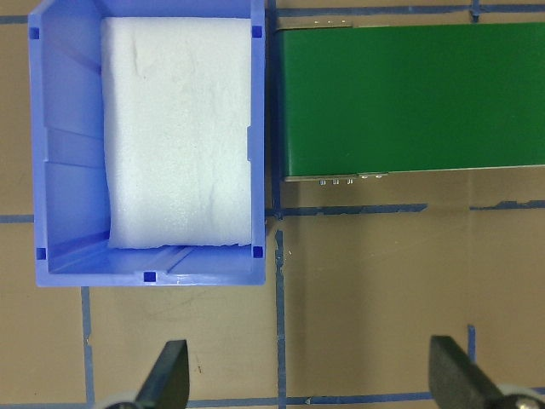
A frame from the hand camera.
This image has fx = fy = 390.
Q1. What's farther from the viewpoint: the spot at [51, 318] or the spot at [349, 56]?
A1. the spot at [51, 318]

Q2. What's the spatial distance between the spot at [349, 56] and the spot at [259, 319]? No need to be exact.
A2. 32 cm

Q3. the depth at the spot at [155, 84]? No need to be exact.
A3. 44 cm

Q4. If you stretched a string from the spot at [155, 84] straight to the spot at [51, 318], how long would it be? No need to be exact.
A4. 31 cm

